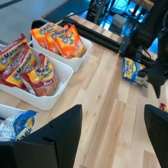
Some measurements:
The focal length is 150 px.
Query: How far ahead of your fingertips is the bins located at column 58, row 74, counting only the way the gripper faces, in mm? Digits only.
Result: 383
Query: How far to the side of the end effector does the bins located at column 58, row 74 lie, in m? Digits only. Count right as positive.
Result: -0.15
